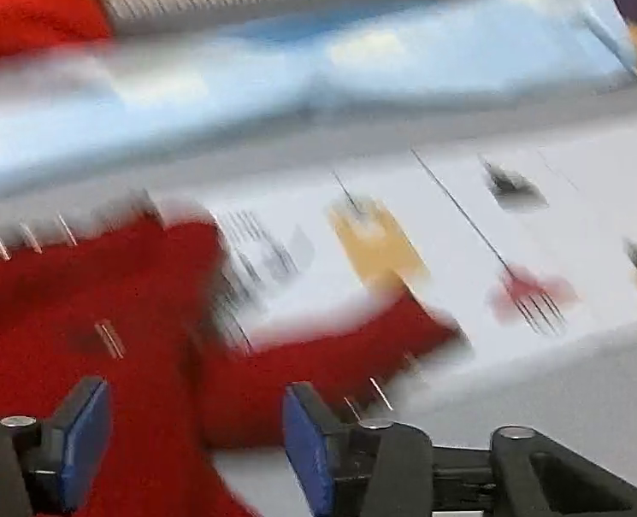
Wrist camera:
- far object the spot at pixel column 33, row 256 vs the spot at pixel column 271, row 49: The spot at pixel column 271, row 49
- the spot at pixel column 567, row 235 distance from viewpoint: 57.3 centimetres
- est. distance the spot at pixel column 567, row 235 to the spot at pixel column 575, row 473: 53.0 centimetres
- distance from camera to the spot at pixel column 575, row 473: 8.4 centimetres
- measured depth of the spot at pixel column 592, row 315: 48.8 centimetres
